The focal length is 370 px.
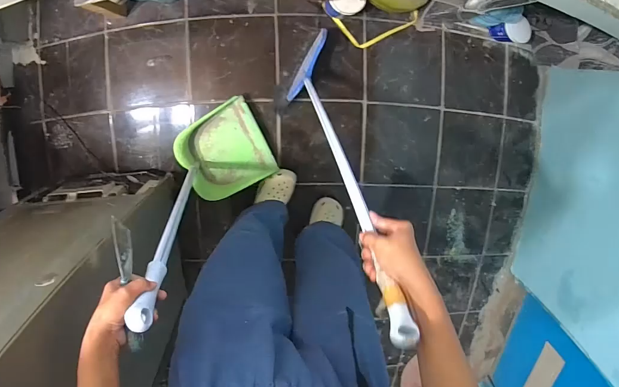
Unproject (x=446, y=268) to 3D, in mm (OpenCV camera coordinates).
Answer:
(605, 309, 1502)

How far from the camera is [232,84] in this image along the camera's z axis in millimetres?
1185

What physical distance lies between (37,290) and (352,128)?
3.567ft

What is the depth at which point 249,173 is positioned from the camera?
4.061 feet

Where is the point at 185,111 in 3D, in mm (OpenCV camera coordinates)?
(-1018, -708, 2932)

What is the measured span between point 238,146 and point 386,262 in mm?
835

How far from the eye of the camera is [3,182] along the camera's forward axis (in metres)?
1.017

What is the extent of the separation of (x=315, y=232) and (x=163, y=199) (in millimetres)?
521

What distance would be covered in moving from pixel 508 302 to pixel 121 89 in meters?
1.890

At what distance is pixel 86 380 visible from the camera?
34.4 centimetres

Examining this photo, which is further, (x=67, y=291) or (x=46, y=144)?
(x=46, y=144)

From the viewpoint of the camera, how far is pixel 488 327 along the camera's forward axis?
1612 mm

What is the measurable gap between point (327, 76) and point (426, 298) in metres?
0.951

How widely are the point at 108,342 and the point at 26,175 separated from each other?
1.151 m

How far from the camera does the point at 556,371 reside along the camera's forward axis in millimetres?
1165

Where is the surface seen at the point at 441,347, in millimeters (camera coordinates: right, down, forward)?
(170, 183, 408)

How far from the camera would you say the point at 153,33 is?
1.106 m

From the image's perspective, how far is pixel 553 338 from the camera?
122.6cm

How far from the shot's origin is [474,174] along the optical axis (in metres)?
1.377
